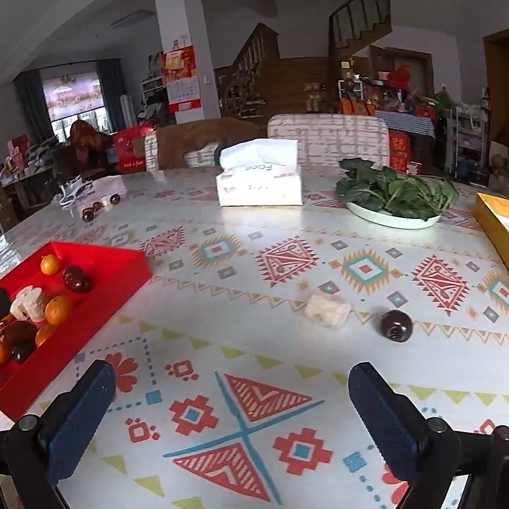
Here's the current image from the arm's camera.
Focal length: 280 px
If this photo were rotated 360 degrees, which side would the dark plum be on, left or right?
right
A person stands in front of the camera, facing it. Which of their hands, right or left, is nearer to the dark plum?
left
